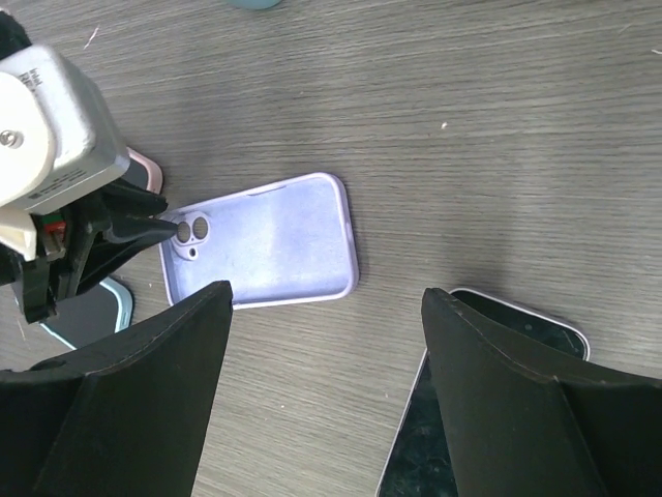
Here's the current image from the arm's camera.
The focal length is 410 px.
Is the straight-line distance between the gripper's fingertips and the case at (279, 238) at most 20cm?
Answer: yes
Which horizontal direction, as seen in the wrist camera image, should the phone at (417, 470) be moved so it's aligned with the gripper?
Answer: left
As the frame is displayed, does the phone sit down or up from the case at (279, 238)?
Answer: down
